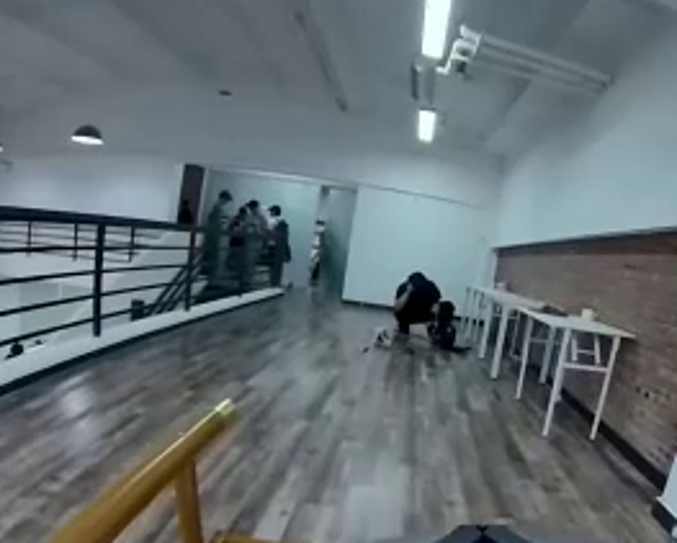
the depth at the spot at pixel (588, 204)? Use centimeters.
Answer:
Roughly 269 centimeters from the viewpoint.
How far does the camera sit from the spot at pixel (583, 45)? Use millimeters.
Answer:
It's about 2730 millimeters away.
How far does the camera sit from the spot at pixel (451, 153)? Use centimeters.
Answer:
About 544 centimeters.
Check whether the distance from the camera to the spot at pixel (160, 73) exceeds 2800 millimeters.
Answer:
yes
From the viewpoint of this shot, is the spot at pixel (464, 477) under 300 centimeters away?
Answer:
yes
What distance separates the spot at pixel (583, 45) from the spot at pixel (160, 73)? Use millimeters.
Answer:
Around 5298 millimeters, point to point.
